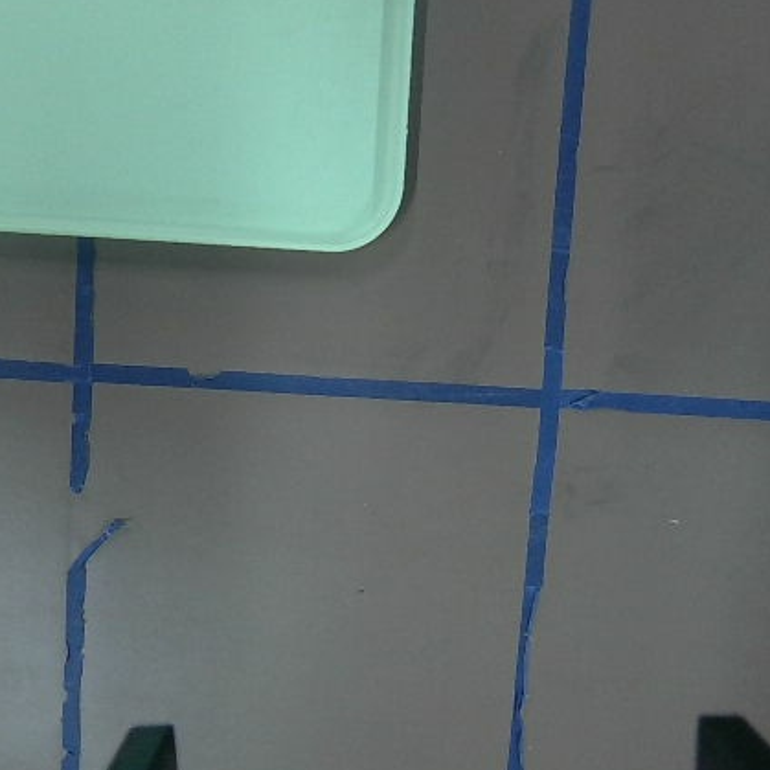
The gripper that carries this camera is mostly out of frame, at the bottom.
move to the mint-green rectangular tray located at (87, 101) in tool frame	152 millimeters left, 193 millimeters up, 278 millimeters forward.
